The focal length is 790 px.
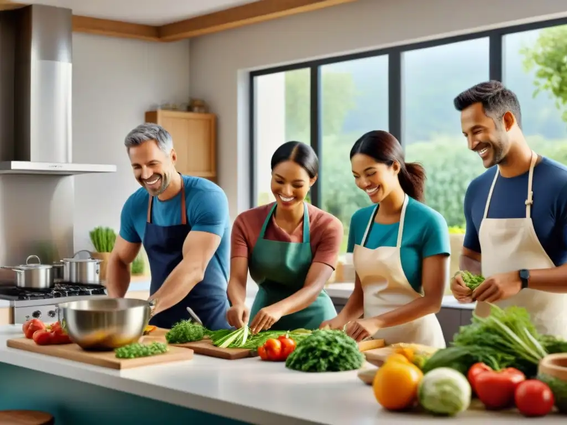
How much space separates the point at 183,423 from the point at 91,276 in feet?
10.6

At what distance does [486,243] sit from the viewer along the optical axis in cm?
298

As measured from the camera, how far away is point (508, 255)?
2.93 m

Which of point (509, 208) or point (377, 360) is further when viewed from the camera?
point (509, 208)

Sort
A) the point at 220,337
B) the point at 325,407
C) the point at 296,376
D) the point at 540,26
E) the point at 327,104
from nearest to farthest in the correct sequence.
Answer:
the point at 325,407, the point at 296,376, the point at 220,337, the point at 540,26, the point at 327,104

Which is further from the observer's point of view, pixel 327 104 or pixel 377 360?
pixel 327 104

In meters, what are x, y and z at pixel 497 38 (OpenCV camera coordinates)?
(1.33, -1.08, 4.89)

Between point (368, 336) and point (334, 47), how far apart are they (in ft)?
11.4

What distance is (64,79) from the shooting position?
5.60 m

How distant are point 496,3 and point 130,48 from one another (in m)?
3.12

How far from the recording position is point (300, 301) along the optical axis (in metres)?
2.97

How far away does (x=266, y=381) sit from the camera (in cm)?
218

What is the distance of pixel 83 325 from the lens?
2.51 m

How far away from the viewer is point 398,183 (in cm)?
294

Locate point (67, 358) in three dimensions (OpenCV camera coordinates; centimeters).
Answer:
(-70, 48, 255)

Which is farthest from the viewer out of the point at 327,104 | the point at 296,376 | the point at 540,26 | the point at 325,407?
the point at 327,104

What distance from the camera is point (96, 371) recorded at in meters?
2.35

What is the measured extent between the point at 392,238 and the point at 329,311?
51 cm

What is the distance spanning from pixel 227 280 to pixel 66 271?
7.05 feet

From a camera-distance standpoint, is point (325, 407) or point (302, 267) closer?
point (325, 407)

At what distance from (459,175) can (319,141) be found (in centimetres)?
126

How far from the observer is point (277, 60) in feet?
20.3

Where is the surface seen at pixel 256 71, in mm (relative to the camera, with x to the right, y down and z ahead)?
(-228, -1170, 6531)
